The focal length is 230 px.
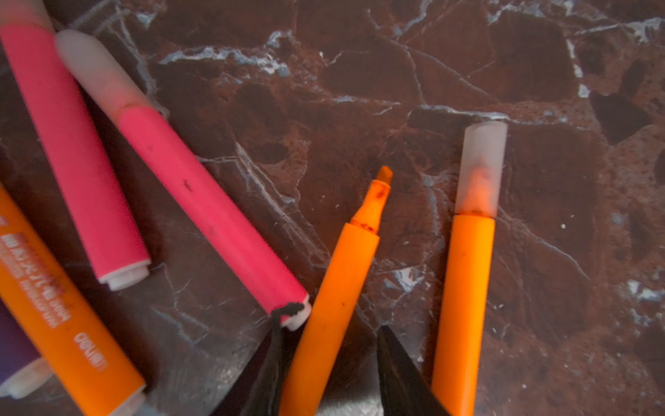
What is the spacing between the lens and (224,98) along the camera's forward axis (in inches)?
4.00

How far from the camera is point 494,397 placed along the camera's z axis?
0.335 feet

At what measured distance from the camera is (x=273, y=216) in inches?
3.94

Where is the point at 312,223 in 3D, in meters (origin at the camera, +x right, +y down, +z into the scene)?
(-0.008, 0.007, 0.101)

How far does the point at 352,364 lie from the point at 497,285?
2.85 inches

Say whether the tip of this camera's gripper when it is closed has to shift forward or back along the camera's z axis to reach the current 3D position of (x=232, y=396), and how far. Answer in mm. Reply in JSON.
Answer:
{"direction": "back", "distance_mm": 31}

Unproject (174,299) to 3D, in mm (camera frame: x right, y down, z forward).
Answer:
(-65, 36, 96)

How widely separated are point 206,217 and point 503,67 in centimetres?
14.6

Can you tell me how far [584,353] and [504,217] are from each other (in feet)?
0.22

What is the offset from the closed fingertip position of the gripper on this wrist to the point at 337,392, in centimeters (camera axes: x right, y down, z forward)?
(0.3, 2.2, 0.4)

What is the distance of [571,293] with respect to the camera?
10.7 cm

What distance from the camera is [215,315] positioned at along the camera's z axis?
0.10 m

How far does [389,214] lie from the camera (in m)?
0.10

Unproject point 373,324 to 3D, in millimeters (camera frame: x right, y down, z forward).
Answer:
(18, 47, 101)

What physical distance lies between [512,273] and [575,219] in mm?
39

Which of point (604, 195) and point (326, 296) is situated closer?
point (326, 296)

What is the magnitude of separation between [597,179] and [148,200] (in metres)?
0.20

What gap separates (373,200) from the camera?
0.09 meters

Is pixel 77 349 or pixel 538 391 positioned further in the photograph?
pixel 538 391

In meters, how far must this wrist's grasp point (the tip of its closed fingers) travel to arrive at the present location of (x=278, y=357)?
0.02

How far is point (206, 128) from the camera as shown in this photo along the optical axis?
0.330ft

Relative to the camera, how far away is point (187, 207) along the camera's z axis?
89mm

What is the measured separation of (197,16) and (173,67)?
0.080ft

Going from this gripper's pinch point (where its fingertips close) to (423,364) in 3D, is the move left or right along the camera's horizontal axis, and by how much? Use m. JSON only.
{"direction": "right", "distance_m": 0.041}
